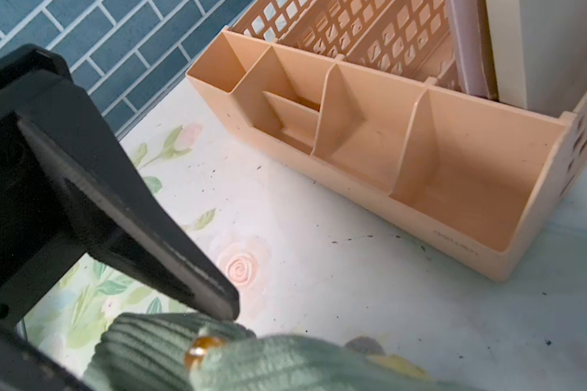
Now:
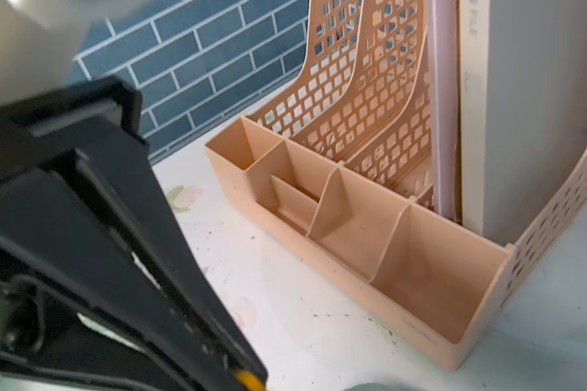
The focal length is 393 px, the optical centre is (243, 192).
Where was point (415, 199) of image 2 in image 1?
[434, 81]
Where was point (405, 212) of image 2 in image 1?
[423, 101]
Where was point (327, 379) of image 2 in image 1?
[353, 310]
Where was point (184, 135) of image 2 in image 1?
[181, 70]
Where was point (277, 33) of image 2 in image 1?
out of view
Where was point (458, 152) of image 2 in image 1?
[481, 0]
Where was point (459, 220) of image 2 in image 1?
[494, 96]
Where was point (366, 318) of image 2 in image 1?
[393, 235]
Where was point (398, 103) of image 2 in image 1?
out of view
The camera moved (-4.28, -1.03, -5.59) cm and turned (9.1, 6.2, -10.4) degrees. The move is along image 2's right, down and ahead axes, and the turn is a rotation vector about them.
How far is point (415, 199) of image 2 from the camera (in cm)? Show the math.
Match in image 1: (434, 81)
Lens distortion: small, but non-square pixels can throw off triangulation
Depth by eye ≈ 33.4 cm
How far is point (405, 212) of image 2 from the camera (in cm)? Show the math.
Match in image 1: (423, 101)
Lens distortion: small, but non-square pixels can throw off triangulation
Depth by eye ≈ 33.3 cm
